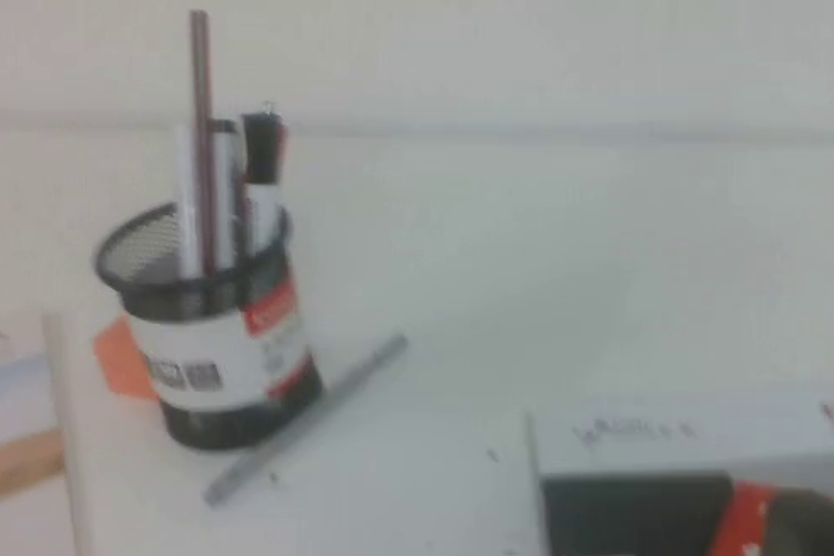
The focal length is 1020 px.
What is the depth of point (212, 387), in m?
0.492
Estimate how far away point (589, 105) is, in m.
0.767
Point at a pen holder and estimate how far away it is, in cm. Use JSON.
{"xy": [216, 356], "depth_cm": 48.3}
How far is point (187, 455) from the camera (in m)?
0.516
